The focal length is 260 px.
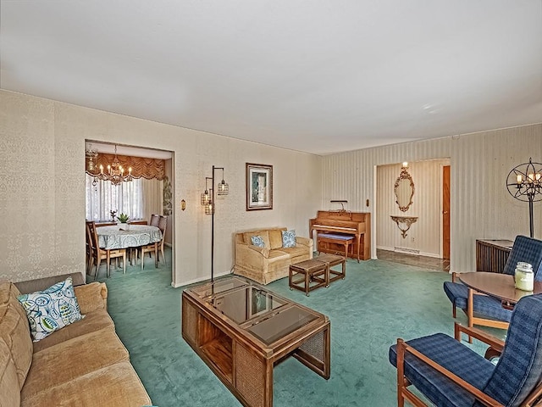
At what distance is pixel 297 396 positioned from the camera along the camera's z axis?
1.98 m

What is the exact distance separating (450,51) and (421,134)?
310cm

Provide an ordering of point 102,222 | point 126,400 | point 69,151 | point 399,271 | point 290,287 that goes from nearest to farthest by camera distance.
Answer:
point 126,400
point 69,151
point 290,287
point 399,271
point 102,222

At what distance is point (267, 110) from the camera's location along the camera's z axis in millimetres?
3486

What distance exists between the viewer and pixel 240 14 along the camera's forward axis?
64.7 inches

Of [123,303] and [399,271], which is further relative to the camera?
[399,271]

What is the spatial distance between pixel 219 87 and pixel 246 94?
0.32 metres

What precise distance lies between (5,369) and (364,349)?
2.63 m

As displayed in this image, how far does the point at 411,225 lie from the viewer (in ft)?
22.7

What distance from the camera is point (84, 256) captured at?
342 centimetres

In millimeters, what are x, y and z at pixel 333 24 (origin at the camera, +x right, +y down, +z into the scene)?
(407, -1172, 1732)

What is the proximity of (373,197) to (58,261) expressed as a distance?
19.6 feet

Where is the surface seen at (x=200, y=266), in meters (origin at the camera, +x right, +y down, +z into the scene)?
(-1.25, 1.12, 4.69)

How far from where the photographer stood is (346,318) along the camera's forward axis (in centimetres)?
323

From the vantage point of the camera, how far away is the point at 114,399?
143 cm

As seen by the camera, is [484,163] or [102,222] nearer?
[484,163]

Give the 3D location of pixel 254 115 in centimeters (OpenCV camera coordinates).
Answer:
(-23, -123, 371)

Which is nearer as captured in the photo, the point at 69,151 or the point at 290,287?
the point at 69,151

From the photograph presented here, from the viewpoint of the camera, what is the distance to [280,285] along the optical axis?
4.44 m

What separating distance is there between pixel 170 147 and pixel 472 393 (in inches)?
171

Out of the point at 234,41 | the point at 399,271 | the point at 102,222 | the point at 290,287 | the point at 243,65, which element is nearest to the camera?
the point at 234,41

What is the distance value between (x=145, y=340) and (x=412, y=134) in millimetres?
5171

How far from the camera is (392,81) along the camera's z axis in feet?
8.59
